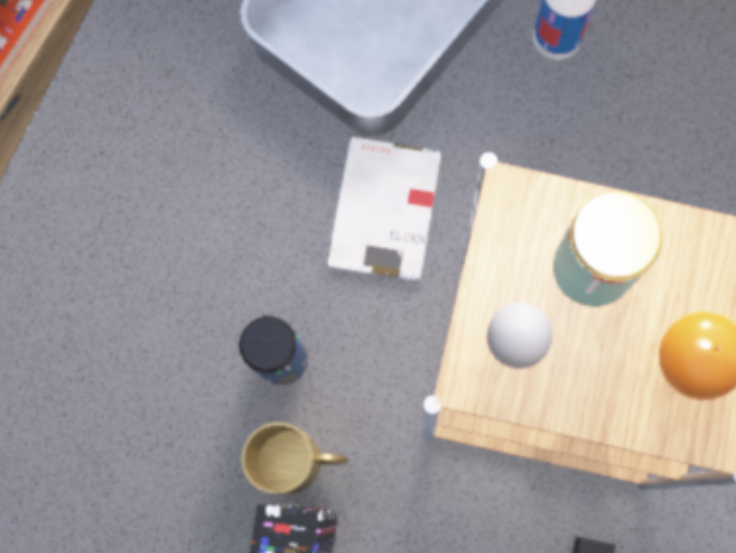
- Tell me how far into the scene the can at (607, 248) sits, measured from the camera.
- 74.5 centimeters
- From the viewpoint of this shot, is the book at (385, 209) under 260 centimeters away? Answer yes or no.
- Yes
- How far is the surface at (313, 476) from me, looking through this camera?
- 115.7 centimeters
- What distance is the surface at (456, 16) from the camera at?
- 132.3 centimeters
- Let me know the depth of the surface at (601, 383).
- 83.0 centimeters
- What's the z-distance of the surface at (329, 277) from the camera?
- 125.1 centimeters
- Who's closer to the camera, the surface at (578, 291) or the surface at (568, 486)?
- The surface at (578, 291)
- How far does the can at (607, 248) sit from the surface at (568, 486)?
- 51.6 centimeters
